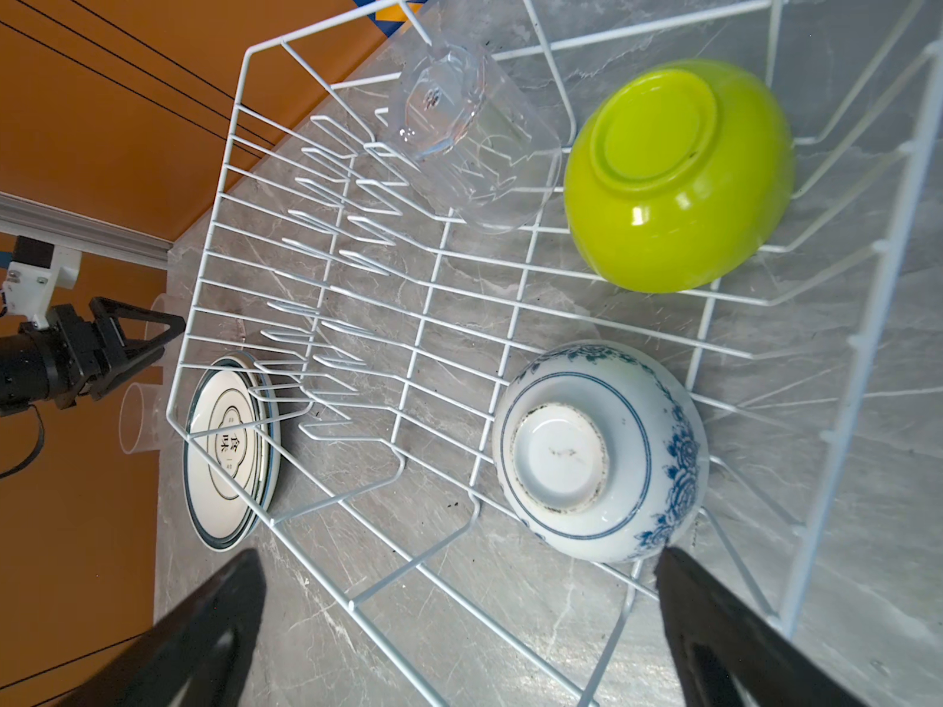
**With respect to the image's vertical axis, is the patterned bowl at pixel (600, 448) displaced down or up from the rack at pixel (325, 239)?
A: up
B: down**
B

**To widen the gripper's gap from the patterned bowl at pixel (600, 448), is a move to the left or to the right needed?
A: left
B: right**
A

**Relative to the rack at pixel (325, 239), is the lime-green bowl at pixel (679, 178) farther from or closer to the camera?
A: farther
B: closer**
B

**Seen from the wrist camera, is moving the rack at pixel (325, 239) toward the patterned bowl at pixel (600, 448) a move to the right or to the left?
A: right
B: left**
A

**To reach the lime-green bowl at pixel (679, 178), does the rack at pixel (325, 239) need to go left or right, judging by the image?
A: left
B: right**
B

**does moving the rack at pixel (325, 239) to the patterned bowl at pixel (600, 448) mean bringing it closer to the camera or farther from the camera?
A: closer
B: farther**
A

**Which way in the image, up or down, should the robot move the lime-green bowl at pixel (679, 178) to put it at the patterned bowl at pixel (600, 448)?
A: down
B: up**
A

